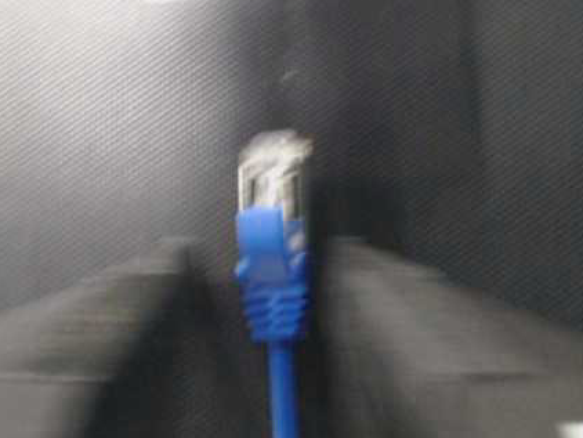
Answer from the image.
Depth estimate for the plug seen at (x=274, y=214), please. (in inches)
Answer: 6.6 inches
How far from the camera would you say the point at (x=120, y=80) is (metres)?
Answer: 0.182 metres
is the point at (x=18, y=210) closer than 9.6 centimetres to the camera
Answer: No
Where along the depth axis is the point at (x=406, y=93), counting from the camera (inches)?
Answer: 7.0 inches
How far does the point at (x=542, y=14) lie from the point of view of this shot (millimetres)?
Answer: 179 millimetres
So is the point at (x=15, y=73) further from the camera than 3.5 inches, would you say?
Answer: Yes
